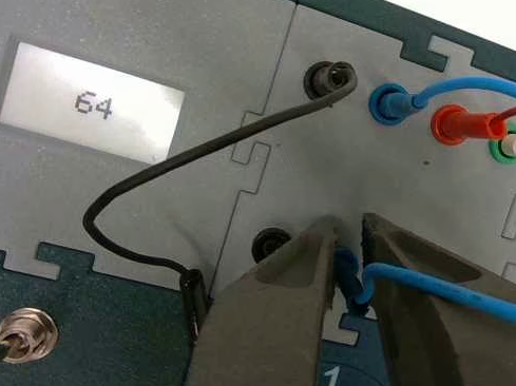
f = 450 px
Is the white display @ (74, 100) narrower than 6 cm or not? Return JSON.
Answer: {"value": true}
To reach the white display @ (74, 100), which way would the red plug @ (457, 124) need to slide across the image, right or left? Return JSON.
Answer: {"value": "left"}
